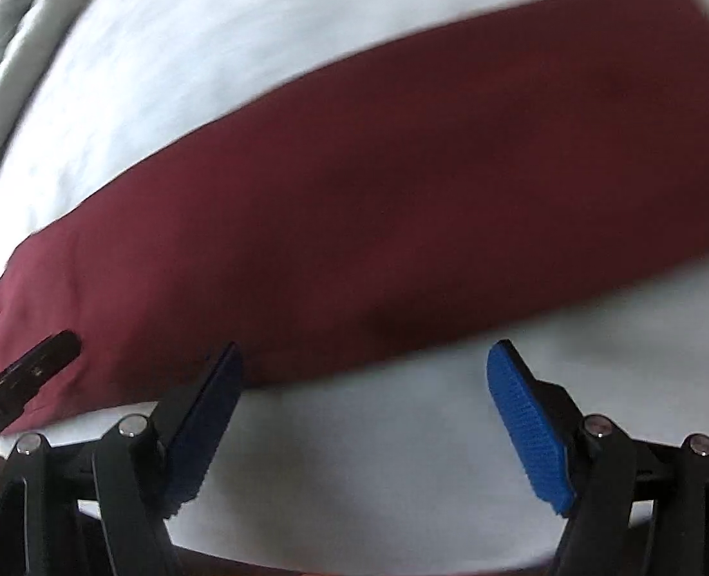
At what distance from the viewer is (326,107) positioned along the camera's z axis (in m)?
0.18

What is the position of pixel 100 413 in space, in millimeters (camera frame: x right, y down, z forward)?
(-199, 104, 254)

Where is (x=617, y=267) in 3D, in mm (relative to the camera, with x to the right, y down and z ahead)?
(97, -5, 123)

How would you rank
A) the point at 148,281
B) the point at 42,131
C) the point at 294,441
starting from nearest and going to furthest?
the point at 294,441 → the point at 148,281 → the point at 42,131

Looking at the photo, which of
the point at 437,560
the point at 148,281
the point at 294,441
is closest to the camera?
the point at 437,560

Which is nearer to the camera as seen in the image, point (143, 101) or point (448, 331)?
point (448, 331)

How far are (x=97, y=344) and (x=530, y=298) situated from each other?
27.8 cm

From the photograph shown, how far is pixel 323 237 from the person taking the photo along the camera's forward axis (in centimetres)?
17.2

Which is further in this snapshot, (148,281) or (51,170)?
(51,170)

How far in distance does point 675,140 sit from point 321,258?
0.526 feet

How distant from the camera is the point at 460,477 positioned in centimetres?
14.2

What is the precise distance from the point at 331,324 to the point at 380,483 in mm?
74

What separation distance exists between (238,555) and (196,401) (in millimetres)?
172

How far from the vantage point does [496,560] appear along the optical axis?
0.439ft

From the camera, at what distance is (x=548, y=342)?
0.436 feet

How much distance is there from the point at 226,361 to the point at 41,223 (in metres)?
0.46

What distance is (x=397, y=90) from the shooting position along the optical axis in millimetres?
166

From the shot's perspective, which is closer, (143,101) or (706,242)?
(706,242)

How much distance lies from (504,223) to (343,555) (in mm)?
171

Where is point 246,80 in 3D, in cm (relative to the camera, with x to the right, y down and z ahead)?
(-7.3, -13.6, 22.9)

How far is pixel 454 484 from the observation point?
0.14 m

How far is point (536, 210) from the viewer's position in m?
0.13

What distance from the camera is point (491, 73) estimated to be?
0.484 feet
